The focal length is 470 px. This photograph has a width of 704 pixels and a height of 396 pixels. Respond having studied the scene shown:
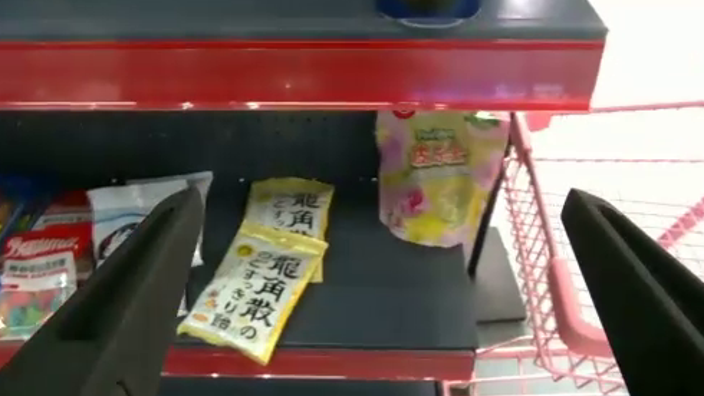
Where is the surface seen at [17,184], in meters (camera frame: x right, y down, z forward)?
(-0.551, -0.022, 0.758)

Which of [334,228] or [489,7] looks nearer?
[489,7]

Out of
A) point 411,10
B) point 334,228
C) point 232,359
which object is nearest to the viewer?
point 411,10

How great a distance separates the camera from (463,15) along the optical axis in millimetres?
279

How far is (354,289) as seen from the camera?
678mm

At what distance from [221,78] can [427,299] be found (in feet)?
1.583

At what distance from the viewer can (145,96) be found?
286 millimetres

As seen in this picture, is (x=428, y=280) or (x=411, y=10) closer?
(x=411, y=10)

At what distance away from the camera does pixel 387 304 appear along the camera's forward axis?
2.172ft

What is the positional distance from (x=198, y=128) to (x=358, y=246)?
313 millimetres

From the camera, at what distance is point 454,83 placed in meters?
0.286

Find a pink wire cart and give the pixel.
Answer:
(582, 320)

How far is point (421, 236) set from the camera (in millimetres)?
706

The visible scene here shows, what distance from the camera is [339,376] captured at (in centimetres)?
61.7

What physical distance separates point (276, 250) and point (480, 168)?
0.312 metres

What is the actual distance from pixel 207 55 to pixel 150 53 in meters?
0.034

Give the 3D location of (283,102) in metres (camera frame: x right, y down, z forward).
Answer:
(-0.043, -0.058, 0.291)

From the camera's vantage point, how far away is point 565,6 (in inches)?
11.49
